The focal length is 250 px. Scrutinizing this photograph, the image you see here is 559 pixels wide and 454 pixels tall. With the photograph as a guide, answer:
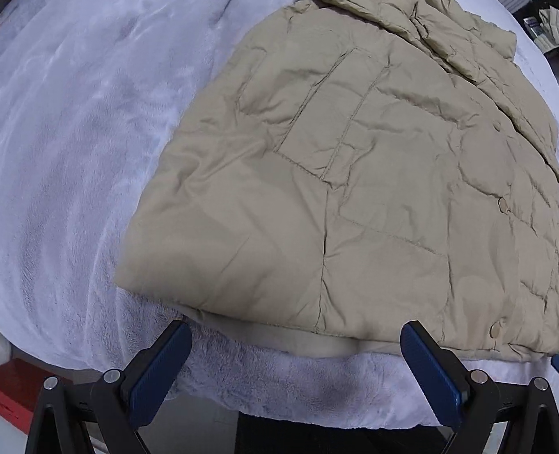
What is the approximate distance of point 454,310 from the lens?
154 millimetres

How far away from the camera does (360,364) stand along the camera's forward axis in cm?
14.9

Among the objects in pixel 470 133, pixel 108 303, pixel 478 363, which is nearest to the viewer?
pixel 108 303

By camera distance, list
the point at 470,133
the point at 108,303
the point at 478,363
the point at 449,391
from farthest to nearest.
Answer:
1. the point at 470,133
2. the point at 478,363
3. the point at 108,303
4. the point at 449,391

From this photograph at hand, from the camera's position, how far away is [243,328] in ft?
0.434

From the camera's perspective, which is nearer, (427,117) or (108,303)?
(108,303)

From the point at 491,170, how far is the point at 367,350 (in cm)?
21.4

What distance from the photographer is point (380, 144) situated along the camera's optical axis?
171 mm

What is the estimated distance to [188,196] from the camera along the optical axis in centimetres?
13.8

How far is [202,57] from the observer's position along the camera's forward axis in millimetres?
174

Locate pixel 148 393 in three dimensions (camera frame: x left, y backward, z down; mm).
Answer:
(45, -62, 53)

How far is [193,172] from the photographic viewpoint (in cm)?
14.2

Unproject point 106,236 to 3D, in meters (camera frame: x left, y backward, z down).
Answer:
(0.114, -0.139, 0.003)

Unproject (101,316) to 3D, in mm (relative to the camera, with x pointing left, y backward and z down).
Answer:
(116, -127, 54)

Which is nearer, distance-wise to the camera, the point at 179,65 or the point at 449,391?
the point at 449,391

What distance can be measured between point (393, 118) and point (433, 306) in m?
0.149

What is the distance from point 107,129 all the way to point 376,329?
235 mm

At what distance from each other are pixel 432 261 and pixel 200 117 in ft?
0.625

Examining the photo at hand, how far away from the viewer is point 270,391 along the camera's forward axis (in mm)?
136

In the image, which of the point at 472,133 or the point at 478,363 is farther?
the point at 472,133

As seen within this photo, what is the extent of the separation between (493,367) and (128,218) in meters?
0.351

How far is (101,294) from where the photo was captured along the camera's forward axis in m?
0.130

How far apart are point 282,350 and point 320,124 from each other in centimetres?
14.8
